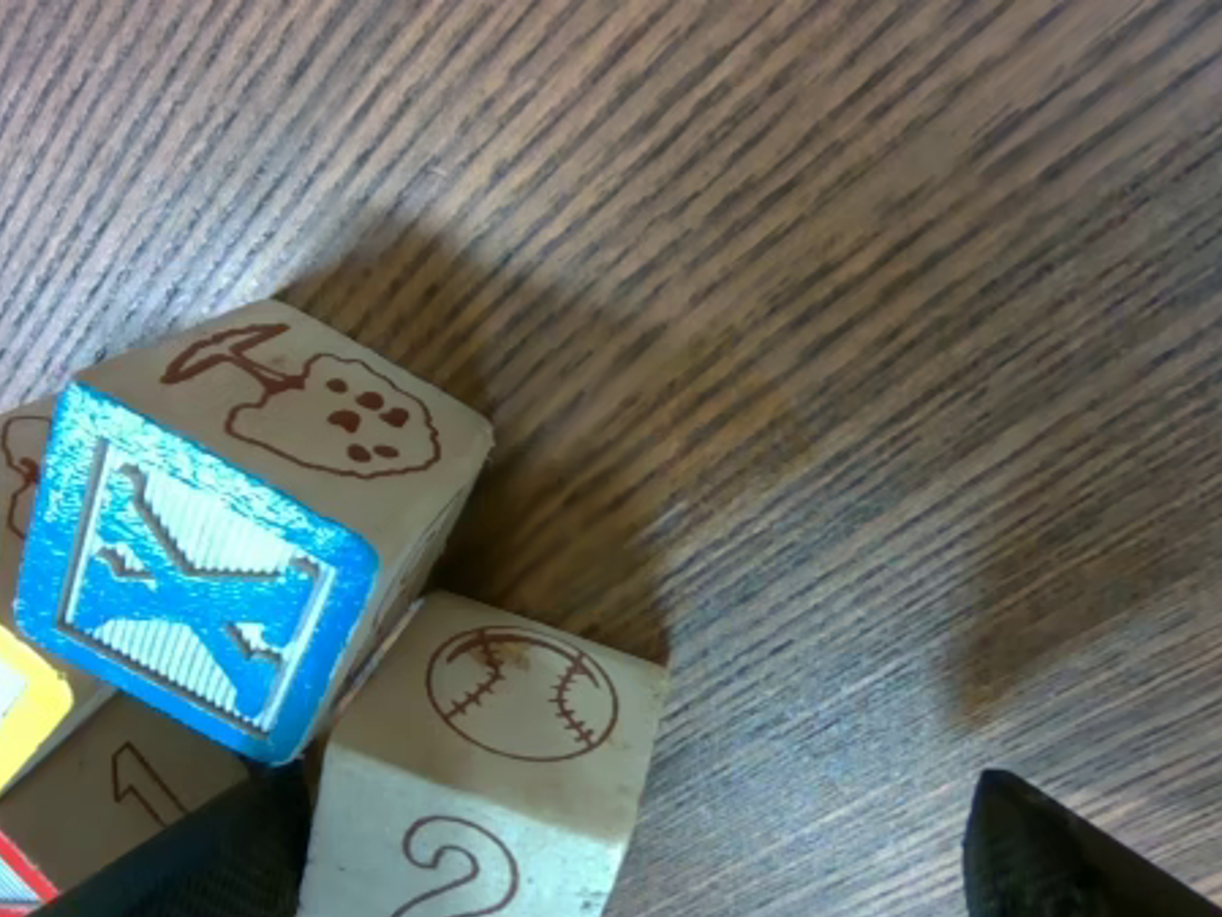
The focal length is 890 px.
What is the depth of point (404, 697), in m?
0.090
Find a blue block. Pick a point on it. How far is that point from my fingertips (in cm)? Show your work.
Where the fingertips would meet: at (634, 811), depth ≈ 9.5 cm
Blue block: at (194, 589), depth ≈ 7.6 cm
Forward = object depth - fingertip depth = 7.6 - 9.5 = -1.9 cm
Right of the fingertips ≈ -3.8 cm
Down from the fingertips ≈ -2.6 cm
Distance = √(forward² + right² + down²) = √((-1.9)² + (-3.8)² + (-2.6)²) = 5.0 cm
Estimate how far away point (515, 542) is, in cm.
10.4
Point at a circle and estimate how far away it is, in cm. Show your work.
Position in the image: (521, 692)
Opposite edges: (428, 663), (614, 725)
Apparent span = √((614 - 428)² + (725 - 663)²) = 196 px
Physical span ≈ 2.1 cm
Depth = focal length × physical span / apparent span = 890 × 2.1 / 196 = 9.5 cm
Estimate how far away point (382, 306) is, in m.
0.095
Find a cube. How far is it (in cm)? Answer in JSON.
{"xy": [259, 463], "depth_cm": 7.3}
